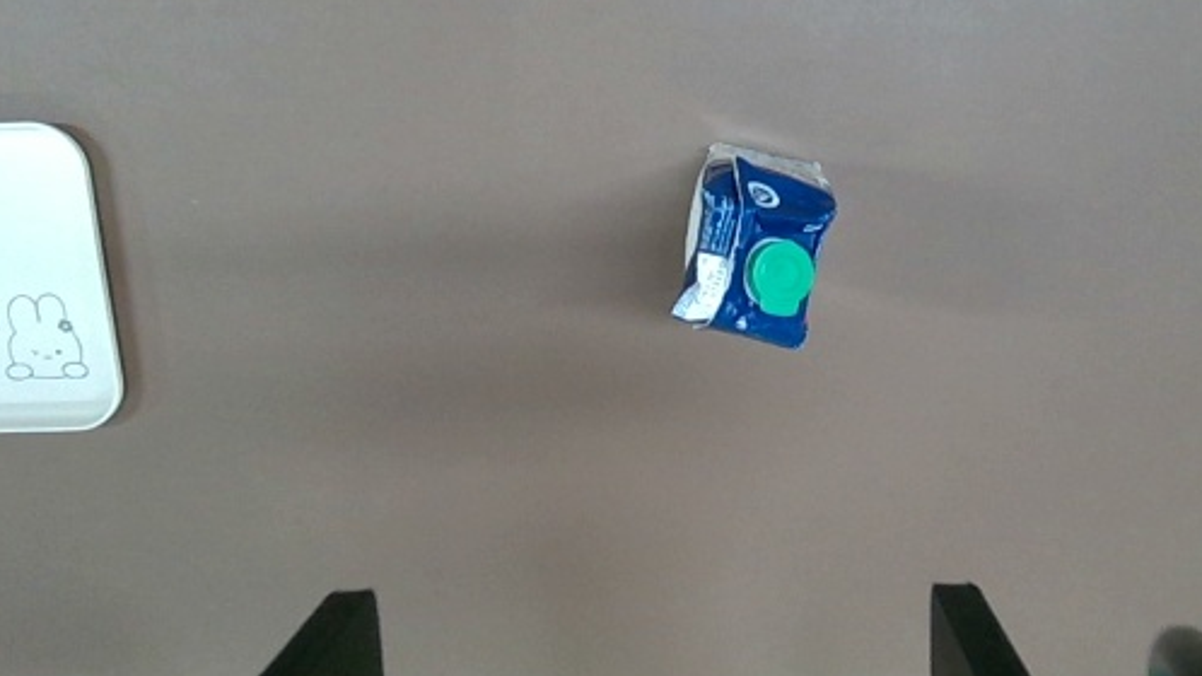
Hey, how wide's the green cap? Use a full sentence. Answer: To fit around the green cap, the fingers should spread 32 mm.
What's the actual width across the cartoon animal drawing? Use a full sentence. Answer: Measured across, the cartoon animal drawing comes to 48 mm.
